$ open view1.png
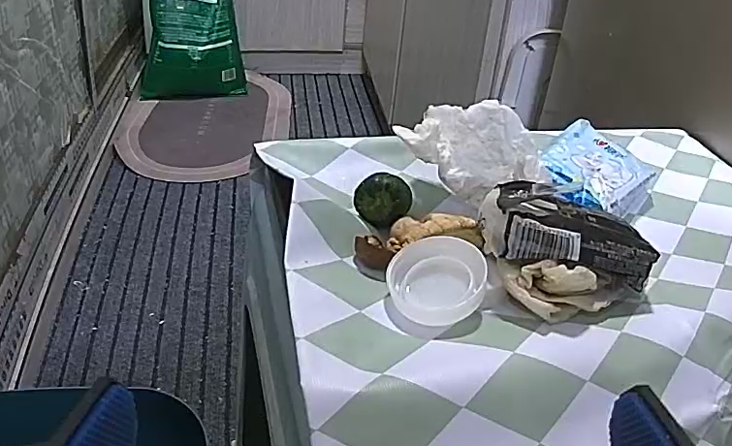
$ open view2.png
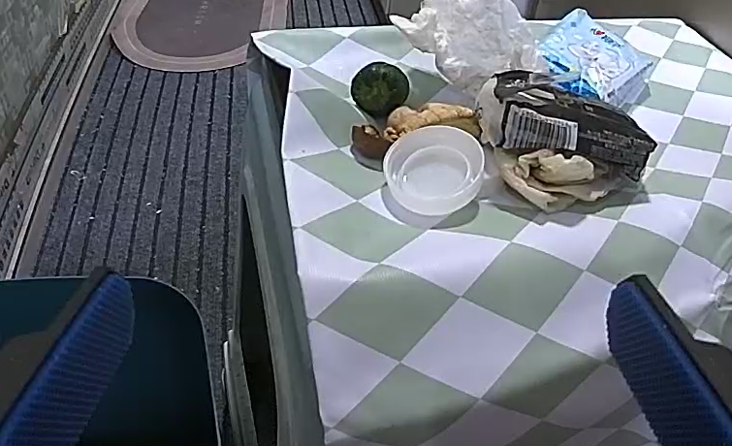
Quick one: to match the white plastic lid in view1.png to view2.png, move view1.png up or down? up
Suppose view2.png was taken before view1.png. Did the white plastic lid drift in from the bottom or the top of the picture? the top
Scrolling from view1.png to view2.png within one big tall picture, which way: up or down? down
